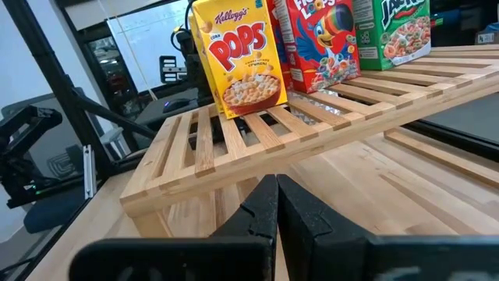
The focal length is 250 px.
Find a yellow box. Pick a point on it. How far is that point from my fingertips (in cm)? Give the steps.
Where the fingertips would meet: pixel (278, 183), depth: about 10.9 cm
Yellow box: pixel (232, 20), depth: about 25.2 cm
Ahead = object depth - fingertip depth = 25.2 - 10.9 = 14.3 cm
Right of the fingertips: about -3.2 cm
Down from the fingertips: about -13.9 cm
Distance = sqrt(ahead^2 + right^2 + down^2) = sqrt(14.3^2 + (-3.2)^2 + (-13.9)^2) = 20.2 cm
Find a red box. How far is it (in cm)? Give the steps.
Position in the image: (316, 20)
Opposite edges: (285, 47), (355, 39)
Size in pixels = sqrt((355 - 285)^2 + (47 - 39)^2) = 70 px
Actual size: about 8.1 cm
Depth = focal length * actual size / size in pixels = 250 * 8.1 / 70 = 28.9 cm
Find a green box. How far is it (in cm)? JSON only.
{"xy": [392, 20], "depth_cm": 28.9}
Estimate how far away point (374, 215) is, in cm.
32.5
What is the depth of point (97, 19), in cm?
266.9
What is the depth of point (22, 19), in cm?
57.2
